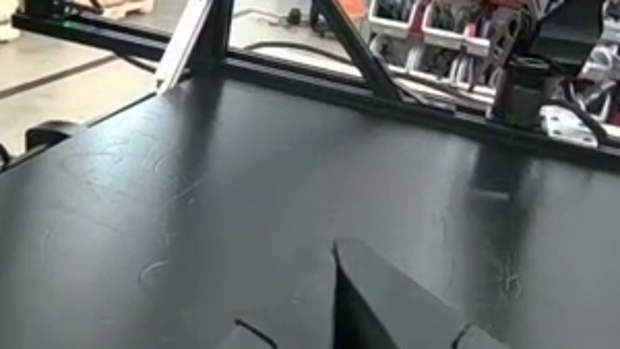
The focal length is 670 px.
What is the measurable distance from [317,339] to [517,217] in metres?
0.512

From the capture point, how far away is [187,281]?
401 mm

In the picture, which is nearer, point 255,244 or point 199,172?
point 255,244

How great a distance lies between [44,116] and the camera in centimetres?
250.4

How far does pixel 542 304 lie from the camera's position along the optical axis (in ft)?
1.465

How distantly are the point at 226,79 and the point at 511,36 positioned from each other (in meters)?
0.314

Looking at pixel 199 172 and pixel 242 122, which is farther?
pixel 242 122

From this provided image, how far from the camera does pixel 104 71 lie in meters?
3.104

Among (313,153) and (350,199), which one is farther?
(313,153)

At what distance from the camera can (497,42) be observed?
719 millimetres

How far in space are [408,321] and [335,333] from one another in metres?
0.014

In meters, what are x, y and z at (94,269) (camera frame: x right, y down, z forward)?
(-0.130, 0.057, 0.394)

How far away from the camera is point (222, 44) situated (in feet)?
2.474

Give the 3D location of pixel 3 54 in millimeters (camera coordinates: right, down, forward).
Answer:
(-1482, -579, 3083)

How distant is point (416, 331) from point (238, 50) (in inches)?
29.43

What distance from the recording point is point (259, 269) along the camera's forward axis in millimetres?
426

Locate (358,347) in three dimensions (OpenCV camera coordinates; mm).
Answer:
(6, 21, 84)

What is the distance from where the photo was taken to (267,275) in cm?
42.3

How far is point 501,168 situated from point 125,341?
1.384ft

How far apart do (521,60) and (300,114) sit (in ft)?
0.753

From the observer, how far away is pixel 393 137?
67.5 cm

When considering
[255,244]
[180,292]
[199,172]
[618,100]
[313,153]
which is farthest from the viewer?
[618,100]

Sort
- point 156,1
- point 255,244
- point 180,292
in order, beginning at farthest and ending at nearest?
point 156,1 > point 255,244 > point 180,292
